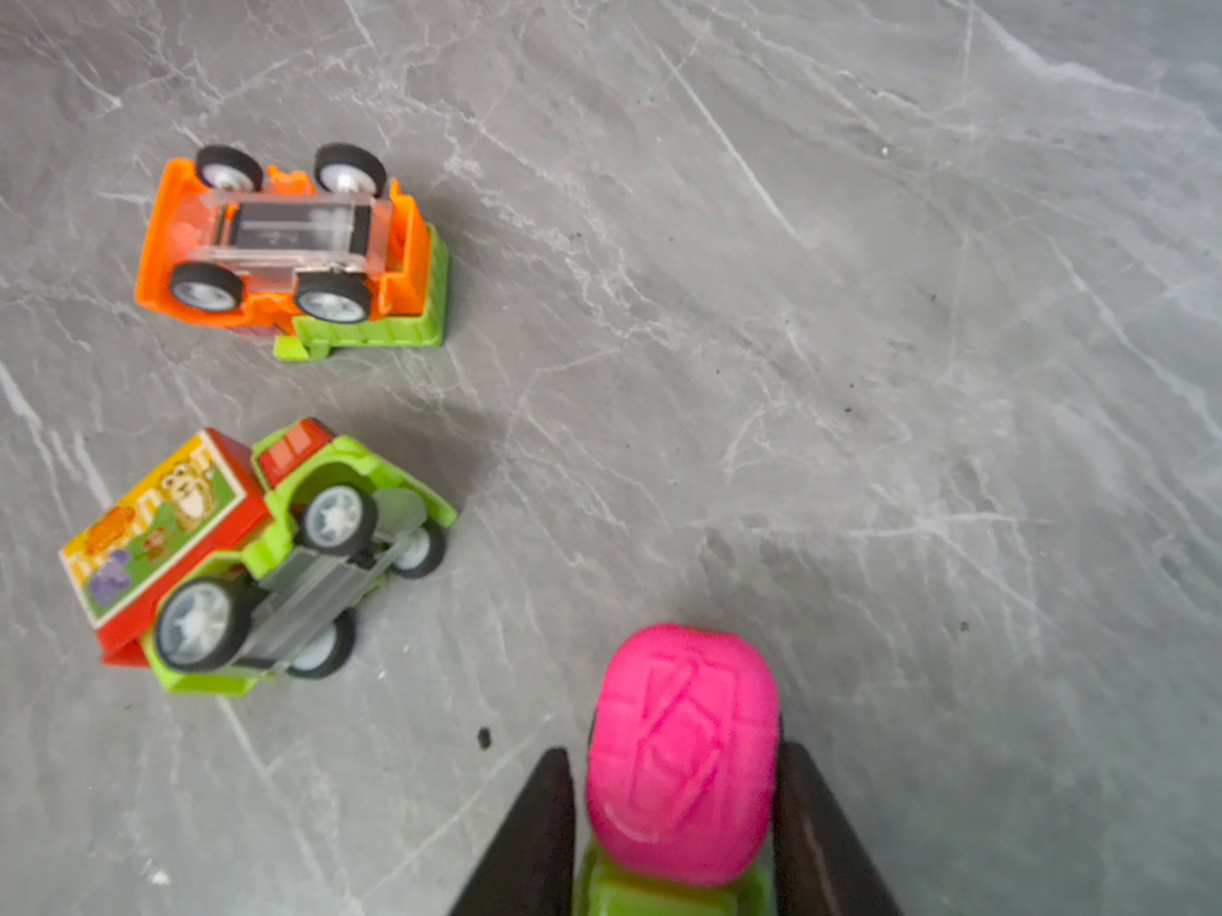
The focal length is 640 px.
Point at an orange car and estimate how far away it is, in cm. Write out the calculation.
Position in the image: (318, 257)
Edge pixels: (290, 172), (293, 359)
Size in the image = √((293 - 290)² + (359 - 172)²) = 187 px
Real size ≈ 3.7 cm
Distance from the camera = focal length · real size / size in the image = 640 · 3.7 / 187 = 12.7 cm
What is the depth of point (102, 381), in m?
0.146
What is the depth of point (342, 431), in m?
0.138
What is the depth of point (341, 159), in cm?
12.4
